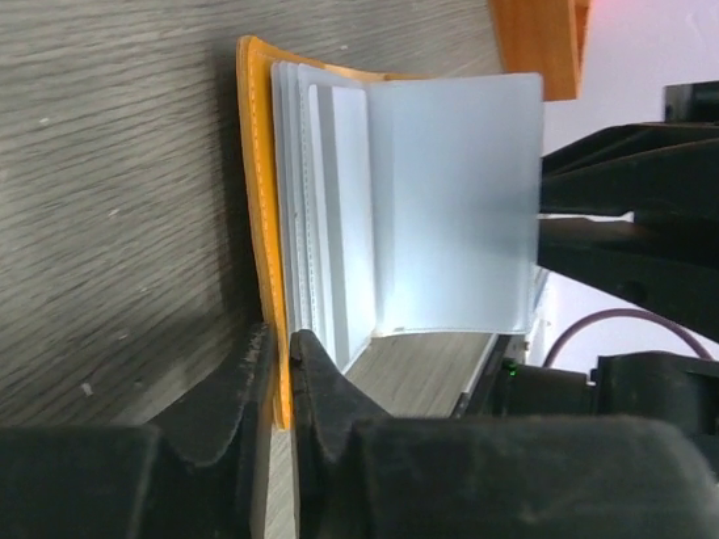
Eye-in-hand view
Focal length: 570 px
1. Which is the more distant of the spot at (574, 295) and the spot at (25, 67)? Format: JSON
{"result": "spot at (574, 295)"}
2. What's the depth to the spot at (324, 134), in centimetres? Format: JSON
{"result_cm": 16}
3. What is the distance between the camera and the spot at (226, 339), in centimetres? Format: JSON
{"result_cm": 15}
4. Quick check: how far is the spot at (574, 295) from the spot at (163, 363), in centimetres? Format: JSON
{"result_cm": 68}
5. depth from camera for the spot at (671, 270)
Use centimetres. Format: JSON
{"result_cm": 18}
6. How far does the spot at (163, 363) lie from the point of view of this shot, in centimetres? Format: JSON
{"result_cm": 13}
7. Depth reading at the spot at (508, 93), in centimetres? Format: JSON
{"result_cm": 19}
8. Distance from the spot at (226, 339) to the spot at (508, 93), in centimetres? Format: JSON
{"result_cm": 12}
